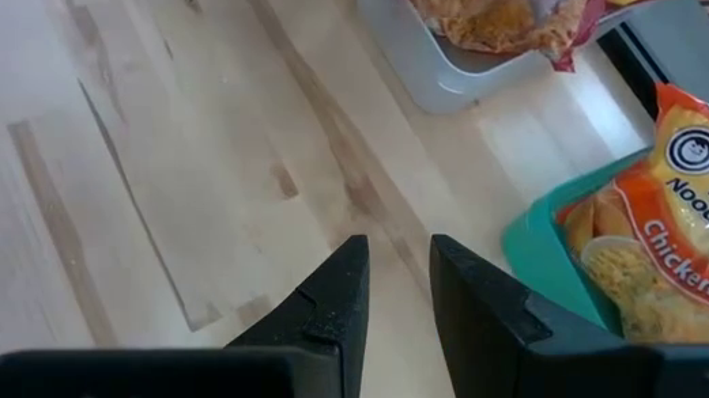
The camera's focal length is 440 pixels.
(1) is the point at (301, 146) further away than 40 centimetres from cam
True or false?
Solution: false
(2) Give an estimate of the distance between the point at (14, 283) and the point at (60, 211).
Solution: 4.2 centimetres
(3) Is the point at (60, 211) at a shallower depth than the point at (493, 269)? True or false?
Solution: false
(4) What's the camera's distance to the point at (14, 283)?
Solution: 23.4 centimetres
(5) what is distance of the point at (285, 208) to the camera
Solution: 26.9 centimetres
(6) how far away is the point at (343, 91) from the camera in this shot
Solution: 29.8 centimetres
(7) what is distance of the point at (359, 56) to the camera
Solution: 30.8 centimetres
